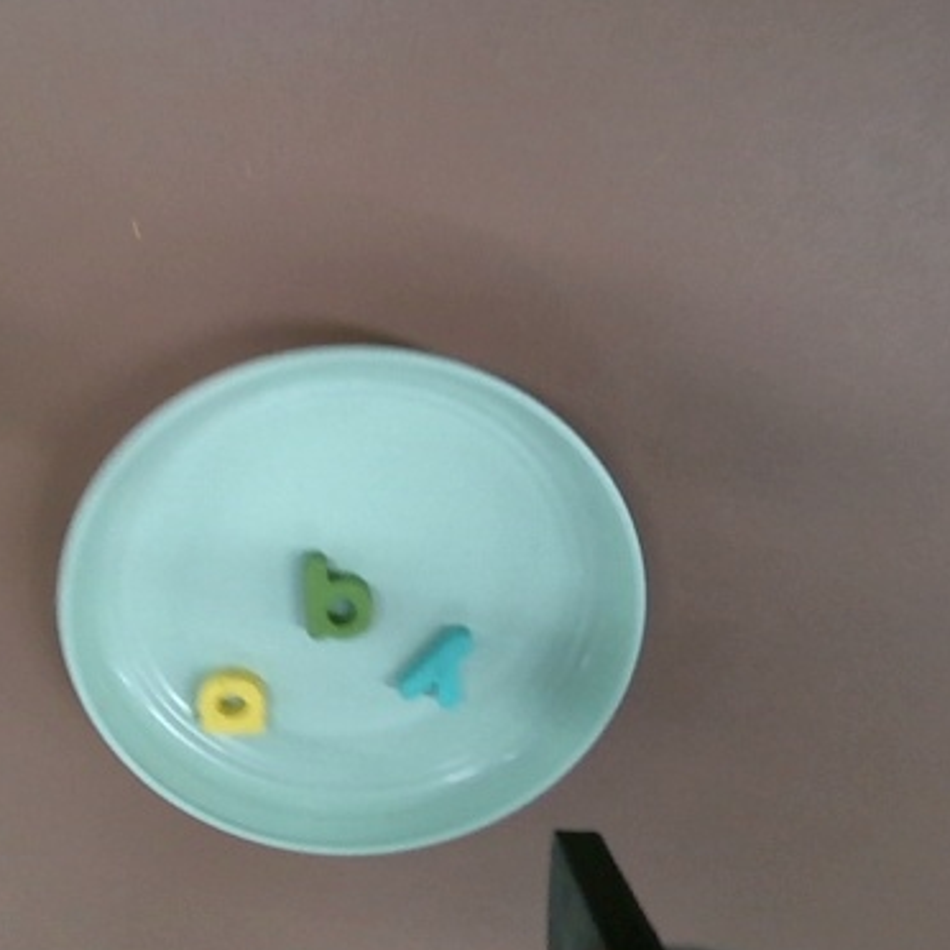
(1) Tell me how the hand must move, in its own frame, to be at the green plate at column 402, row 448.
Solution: right by 3.5 centimeters, up by 5.4 centimeters and forward by 17.5 centimeters
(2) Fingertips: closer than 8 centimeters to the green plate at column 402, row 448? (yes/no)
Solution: no
